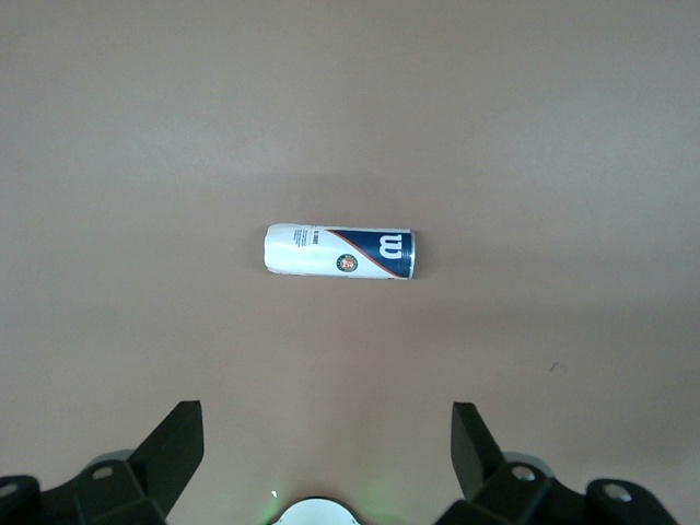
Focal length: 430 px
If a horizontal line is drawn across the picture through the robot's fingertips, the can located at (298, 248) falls above it.
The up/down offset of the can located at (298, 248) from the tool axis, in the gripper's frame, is 50 mm up.
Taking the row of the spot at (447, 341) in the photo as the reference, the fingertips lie below it.
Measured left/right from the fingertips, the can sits 67 mm left.
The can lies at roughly 589 mm from the camera.
